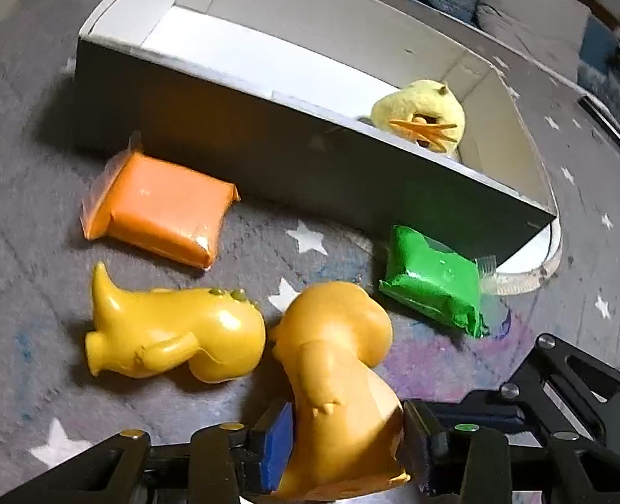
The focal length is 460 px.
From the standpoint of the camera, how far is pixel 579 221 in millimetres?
405

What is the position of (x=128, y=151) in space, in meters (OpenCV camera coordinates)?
(-0.087, -0.049, 0.203)

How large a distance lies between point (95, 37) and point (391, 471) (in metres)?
0.21

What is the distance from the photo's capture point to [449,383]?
0.758 ft

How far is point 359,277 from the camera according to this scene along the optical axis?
248 millimetres

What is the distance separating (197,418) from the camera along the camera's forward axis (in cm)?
17.4

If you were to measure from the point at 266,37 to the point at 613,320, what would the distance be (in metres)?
0.39

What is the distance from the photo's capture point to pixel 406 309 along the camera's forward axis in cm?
24.8

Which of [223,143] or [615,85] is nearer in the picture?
[223,143]

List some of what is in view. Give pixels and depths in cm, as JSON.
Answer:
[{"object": "yellow dinosaur toy", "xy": [177, 337], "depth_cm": 15.5}, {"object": "white cardboard box", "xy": [287, 150], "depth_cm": 21.8}]

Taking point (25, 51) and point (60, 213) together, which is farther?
point (25, 51)

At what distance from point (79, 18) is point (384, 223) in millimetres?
285

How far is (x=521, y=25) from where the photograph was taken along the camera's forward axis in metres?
1.72

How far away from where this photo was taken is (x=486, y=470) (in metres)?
0.08

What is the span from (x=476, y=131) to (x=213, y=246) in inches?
10.14

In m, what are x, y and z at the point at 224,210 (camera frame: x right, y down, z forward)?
(-0.041, -0.020, 0.213)

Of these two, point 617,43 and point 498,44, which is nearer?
point 498,44

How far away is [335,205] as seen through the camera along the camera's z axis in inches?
9.84
